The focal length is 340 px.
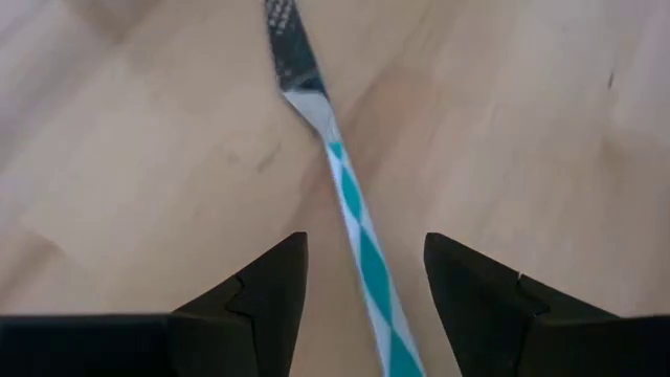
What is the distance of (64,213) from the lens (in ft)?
0.415

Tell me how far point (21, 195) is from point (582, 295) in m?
0.211

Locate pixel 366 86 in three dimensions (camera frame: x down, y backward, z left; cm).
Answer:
(-4.5, -14.4, -1.2)

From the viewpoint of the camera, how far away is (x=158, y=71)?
145 millimetres

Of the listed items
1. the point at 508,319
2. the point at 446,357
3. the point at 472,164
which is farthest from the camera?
the point at 472,164

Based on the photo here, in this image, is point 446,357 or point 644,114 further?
point 644,114

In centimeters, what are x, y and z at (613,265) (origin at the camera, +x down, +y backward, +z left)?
(2.7, -12.2, -10.1)

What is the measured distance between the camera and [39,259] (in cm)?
12.1

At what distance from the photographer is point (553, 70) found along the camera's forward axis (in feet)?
0.482

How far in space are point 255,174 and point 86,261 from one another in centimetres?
6.8

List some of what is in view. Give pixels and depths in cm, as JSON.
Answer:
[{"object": "slim knife", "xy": [351, 199], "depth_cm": 12.7}]

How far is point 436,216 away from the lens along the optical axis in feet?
0.418

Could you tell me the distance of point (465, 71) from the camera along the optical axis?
146mm

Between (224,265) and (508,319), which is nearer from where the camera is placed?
(508,319)

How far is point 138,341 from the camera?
3.4cm

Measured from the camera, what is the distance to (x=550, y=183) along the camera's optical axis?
0.131m

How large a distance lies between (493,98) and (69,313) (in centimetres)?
18.0

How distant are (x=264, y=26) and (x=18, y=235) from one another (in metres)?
0.127
